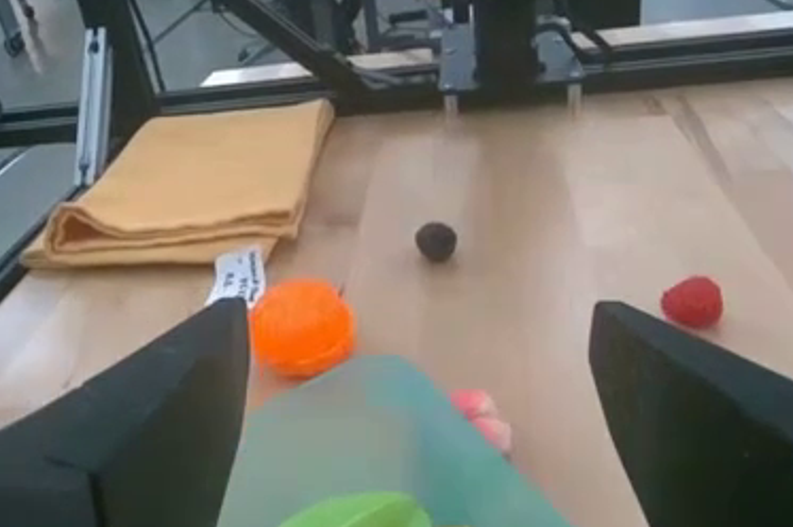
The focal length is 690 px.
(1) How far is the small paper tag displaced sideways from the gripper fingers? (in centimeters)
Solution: left 8.6 cm
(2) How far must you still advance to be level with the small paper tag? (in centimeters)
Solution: 28.7 cm
